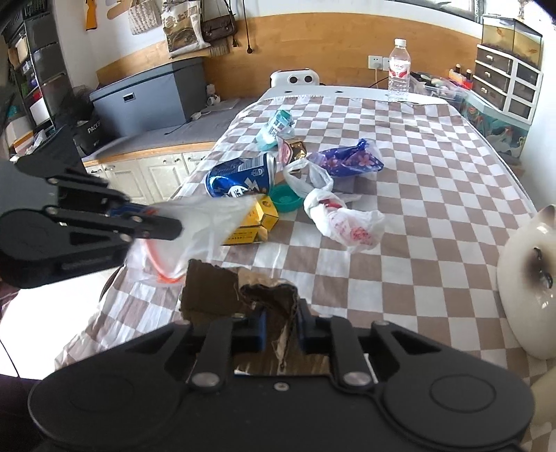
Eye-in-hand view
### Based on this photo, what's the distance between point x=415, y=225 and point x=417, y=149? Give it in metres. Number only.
0.242

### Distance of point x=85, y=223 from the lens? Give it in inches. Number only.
4.6

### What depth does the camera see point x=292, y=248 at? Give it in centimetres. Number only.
31.6

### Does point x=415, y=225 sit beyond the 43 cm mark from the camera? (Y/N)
N

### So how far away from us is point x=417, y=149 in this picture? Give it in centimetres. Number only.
46.4

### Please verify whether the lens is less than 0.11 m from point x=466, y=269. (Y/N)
N

